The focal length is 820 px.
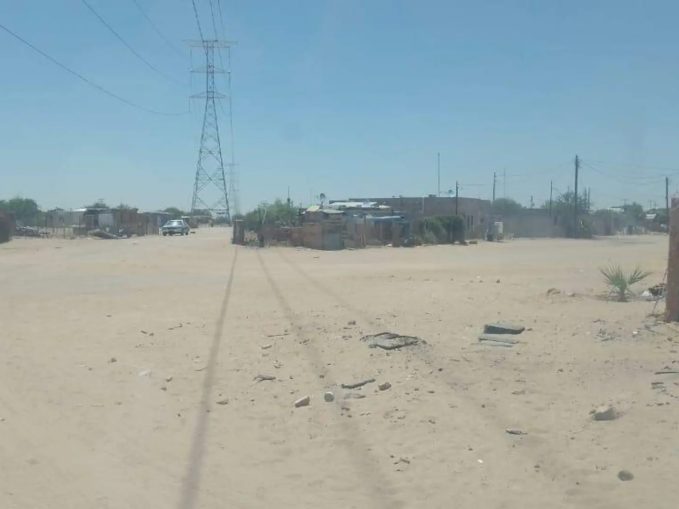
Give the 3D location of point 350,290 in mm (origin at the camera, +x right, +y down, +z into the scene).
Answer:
(281, 961, 21715)

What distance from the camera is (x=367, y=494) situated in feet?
21.2

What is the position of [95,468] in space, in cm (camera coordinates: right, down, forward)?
(-210, 184, 704)

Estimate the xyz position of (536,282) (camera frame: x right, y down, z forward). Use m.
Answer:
(5.58, 0.81, 23.52)

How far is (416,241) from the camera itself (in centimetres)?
5729

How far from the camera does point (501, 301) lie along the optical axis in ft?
59.0

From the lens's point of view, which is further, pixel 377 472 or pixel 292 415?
pixel 292 415

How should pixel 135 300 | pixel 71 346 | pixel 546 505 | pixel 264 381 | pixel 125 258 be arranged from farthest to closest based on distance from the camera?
pixel 125 258, pixel 135 300, pixel 71 346, pixel 264 381, pixel 546 505

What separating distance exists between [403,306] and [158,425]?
31.3 ft

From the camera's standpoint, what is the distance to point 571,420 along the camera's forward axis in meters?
8.21

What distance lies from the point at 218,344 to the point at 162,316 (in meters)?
3.83

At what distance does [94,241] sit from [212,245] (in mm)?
11672

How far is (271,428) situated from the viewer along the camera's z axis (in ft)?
27.7

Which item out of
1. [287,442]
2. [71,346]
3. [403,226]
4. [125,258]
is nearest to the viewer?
[287,442]

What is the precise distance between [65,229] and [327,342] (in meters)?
70.3

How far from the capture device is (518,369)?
10.5 m

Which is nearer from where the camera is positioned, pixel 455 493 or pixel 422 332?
pixel 455 493

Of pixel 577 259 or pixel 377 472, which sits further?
pixel 577 259

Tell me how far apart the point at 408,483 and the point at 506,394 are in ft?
9.67

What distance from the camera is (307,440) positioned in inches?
314

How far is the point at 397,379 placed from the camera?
10066mm

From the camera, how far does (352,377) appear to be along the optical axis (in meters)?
10.4

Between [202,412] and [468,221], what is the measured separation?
7094 centimetres
